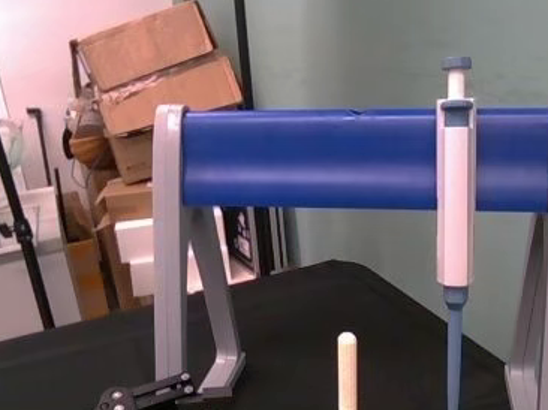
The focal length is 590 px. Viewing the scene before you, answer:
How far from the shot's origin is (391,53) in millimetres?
1126

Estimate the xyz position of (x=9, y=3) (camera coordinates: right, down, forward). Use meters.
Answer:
(-1.020, -0.778, 2.381)

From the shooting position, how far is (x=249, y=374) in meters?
0.586

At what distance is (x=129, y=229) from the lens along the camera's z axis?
1689mm

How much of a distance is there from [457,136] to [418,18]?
0.742 metres

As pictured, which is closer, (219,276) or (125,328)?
(219,276)

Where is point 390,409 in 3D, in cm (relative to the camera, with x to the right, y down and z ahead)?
(10.4, 18.3, 51.4)

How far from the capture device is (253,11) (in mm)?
1722

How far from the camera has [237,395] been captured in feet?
1.821

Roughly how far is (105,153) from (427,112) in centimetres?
183.8

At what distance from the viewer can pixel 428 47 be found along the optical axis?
3.344 feet

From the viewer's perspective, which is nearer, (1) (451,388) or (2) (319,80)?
(1) (451,388)

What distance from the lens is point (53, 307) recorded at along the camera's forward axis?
48.12 inches

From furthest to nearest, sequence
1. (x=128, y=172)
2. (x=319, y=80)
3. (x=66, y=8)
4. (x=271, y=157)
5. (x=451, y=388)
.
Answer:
(x=66, y=8) > (x=128, y=172) > (x=319, y=80) > (x=271, y=157) > (x=451, y=388)

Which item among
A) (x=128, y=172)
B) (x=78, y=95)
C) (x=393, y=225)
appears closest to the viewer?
(x=393, y=225)

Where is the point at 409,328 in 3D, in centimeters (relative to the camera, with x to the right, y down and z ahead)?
(15.0, 13.7, 63.9)

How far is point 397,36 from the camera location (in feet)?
3.609

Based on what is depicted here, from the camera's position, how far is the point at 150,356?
63.3cm

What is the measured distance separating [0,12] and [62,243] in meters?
1.558

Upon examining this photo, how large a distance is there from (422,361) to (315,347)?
11.4 cm

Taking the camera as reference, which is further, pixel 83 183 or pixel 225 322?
pixel 83 183

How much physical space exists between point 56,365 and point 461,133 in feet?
1.603

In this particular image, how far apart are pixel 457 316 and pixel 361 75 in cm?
93.4
